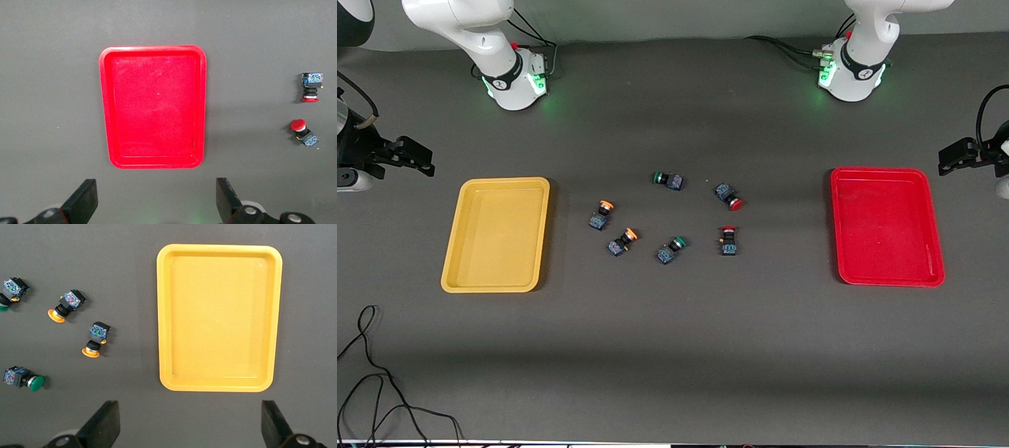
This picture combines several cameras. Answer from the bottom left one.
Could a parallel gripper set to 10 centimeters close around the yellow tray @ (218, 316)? No
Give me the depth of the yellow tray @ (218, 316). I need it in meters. Roughly 0.562 meters
